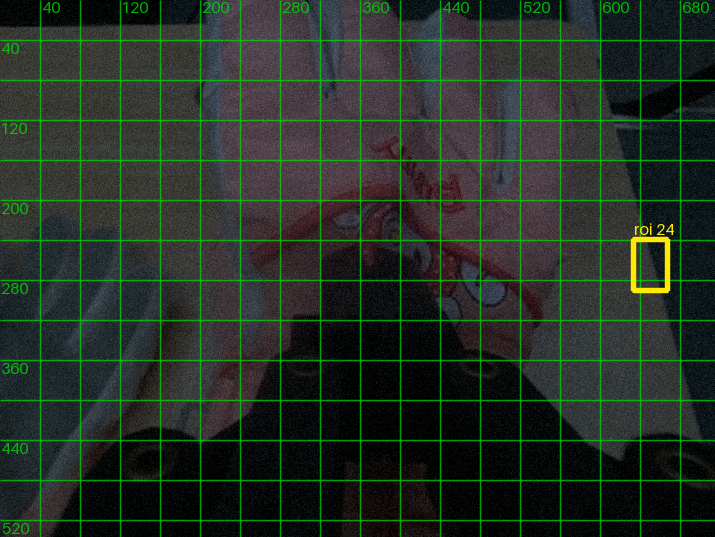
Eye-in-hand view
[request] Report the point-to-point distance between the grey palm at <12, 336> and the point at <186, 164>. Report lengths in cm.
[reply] 14.4
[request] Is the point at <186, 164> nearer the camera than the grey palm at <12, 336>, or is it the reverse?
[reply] grey palm at <12, 336>
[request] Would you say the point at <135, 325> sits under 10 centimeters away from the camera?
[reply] No.
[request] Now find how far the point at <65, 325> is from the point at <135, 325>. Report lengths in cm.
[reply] 3.3
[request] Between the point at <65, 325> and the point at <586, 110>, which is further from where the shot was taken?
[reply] point at <586, 110>
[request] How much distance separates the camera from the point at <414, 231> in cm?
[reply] 12.8
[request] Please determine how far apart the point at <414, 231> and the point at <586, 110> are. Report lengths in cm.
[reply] 24.4
